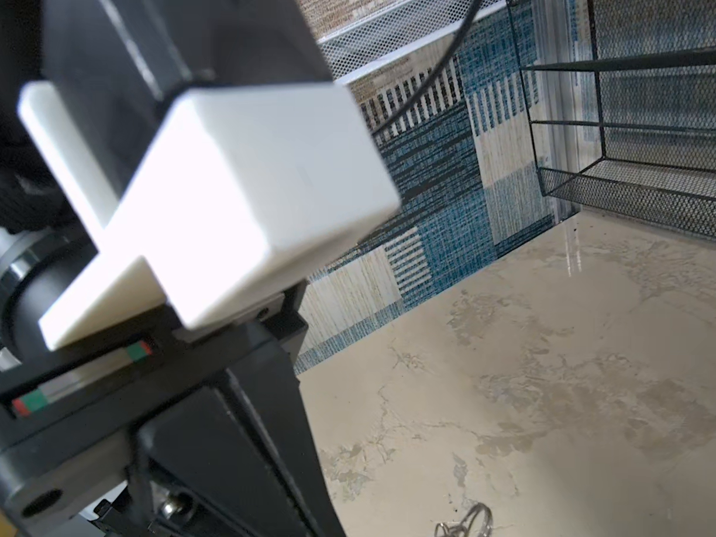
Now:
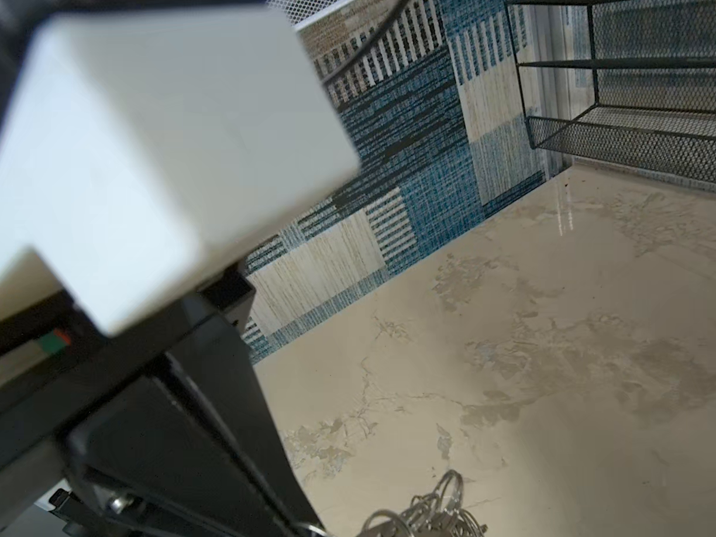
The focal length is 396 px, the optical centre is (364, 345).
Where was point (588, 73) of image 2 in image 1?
[596, 130]
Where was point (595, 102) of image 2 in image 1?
[602, 155]
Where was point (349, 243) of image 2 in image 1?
[368, 277]
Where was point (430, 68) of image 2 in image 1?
[449, 121]
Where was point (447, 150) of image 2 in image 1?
[462, 193]
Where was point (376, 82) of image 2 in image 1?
[399, 133]
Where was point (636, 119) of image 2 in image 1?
[640, 173]
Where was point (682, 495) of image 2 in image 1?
[687, 528]
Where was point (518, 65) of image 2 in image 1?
[531, 121]
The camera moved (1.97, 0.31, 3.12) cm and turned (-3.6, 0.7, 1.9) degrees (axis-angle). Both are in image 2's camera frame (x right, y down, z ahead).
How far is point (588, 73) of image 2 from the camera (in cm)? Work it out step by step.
Match in image 1: (596, 130)
Lens distortion: small, but non-square pixels can throw off triangulation
Depth by eye ≈ 58.7 cm
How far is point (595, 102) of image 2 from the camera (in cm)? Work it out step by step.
Match in image 1: (602, 155)
Lens distortion: small, but non-square pixels can throw off triangulation
Depth by eye ≈ 59.8 cm
